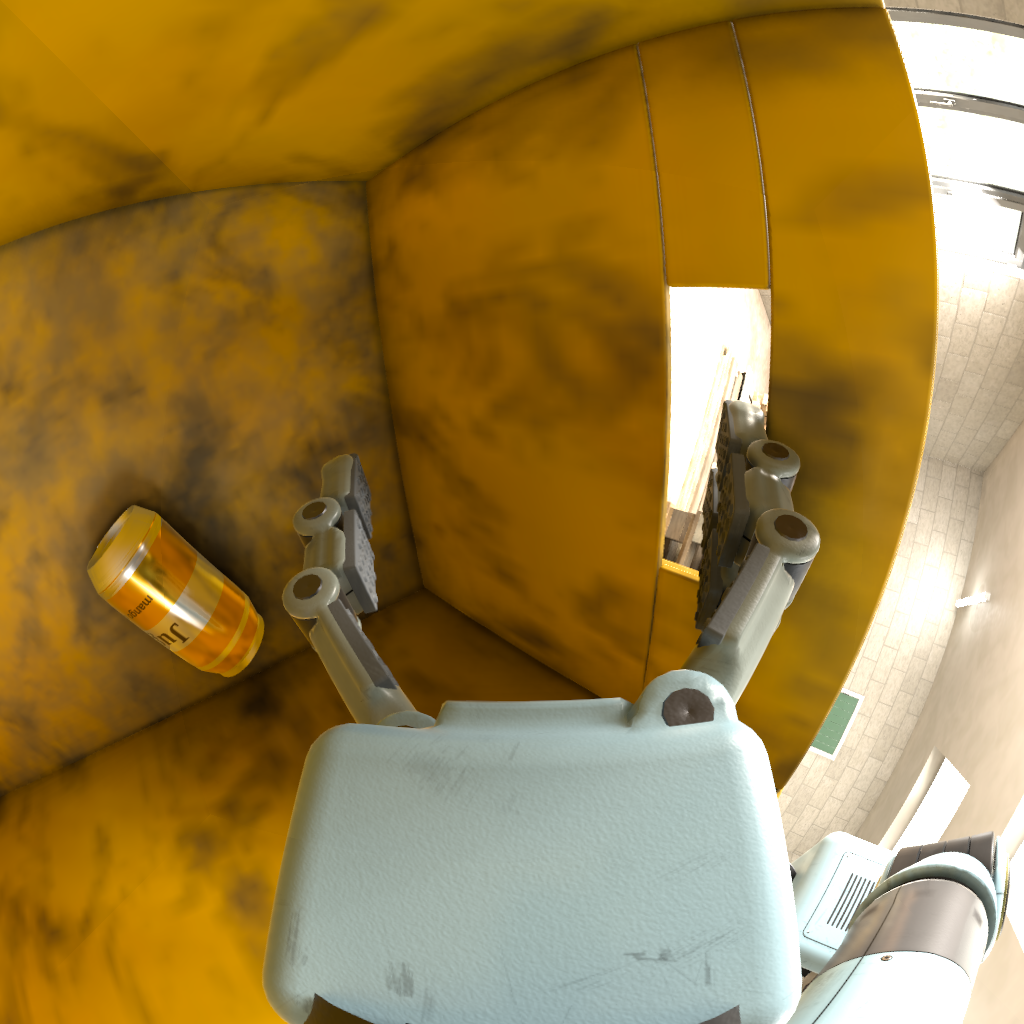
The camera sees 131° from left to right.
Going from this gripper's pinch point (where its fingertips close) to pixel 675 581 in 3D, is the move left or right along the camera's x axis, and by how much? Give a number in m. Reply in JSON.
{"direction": "right", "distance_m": 0.055}

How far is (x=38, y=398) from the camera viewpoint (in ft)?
0.415

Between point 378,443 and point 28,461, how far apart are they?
219mm

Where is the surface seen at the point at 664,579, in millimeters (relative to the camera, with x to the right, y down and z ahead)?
(60, 27, 168)

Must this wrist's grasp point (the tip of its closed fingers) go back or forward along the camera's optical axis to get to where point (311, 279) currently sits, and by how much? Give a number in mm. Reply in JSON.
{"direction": "forward", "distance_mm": 73}

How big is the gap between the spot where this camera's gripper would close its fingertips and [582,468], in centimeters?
4.1

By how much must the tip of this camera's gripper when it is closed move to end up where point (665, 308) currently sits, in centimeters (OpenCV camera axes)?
(4.2, -5.0, -1.6)

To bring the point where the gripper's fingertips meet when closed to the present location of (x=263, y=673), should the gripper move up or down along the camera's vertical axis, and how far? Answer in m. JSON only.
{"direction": "down", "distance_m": 0.123}

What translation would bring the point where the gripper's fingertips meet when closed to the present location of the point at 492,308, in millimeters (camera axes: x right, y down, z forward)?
(-17, -74, 39)

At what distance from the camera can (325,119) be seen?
125 millimetres

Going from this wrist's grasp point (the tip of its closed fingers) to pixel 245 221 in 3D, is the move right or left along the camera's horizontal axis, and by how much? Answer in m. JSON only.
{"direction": "left", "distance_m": 0.154}

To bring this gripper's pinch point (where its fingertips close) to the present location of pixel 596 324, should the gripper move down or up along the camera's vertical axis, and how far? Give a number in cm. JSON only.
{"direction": "up", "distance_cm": 5.2}

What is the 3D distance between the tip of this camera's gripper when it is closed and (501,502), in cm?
8.5

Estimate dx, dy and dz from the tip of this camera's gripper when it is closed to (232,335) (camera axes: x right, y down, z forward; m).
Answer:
(-0.160, -0.080, 0.052)

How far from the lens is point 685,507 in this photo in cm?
273.5

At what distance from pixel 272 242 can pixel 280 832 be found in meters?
0.305

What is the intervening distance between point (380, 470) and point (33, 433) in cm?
22.0

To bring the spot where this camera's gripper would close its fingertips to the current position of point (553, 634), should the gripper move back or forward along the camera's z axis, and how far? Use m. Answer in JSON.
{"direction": "forward", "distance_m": 0.091}

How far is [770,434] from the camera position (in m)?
0.119

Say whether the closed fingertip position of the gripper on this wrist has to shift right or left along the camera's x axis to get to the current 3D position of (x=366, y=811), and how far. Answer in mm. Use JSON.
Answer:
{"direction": "left", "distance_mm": 26}
